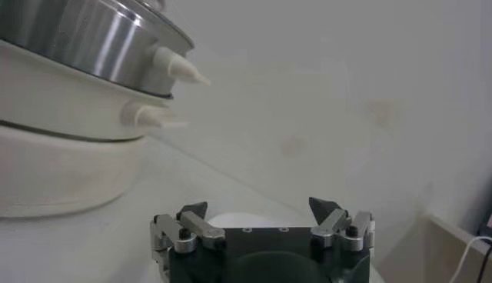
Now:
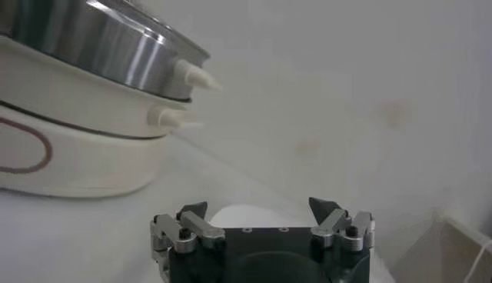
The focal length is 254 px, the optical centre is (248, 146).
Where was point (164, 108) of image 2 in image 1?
[141, 105]
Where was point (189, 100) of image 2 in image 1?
[170, 96]
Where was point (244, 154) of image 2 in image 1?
[228, 156]
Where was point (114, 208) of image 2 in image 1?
[81, 224]
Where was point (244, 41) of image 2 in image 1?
[226, 35]
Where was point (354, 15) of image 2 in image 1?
[339, 12]
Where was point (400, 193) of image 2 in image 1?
[386, 192]
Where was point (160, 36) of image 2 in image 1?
[136, 16]
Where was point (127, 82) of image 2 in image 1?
[96, 72]
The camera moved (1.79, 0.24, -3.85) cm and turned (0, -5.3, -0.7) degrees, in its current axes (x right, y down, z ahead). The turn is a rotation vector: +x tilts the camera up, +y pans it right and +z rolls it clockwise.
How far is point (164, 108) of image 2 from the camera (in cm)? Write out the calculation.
In image 1: (141, 105)
Lens distortion: small
Corrected for the turn = (141, 105) rotated by (0, 5.3, 0.7) degrees = (168, 105)
Shift in x = 168 − 164 = 4 px, too small to triangulate
Estimated depth ≈ 30.2 cm
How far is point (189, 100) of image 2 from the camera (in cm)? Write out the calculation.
In image 1: (170, 96)
Lens distortion: small
Corrected for the turn = (170, 96) rotated by (0, 5.3, 0.7) degrees = (196, 96)
Shift in x = 196 − 189 = 7 px, too small to triangulate
Estimated depth ≈ 38.0 cm
